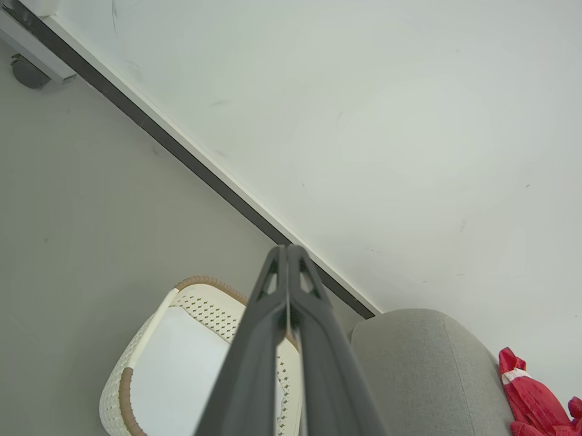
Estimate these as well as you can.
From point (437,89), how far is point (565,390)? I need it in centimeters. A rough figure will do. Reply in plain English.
Around 132 cm, point to point.

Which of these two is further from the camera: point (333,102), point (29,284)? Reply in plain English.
Point (333,102), by depth.

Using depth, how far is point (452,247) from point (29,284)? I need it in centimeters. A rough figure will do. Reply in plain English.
Roughly 91 cm.

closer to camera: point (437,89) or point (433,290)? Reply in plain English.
Point (437,89) is nearer the lens.

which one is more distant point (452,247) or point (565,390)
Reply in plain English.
It's point (565,390).

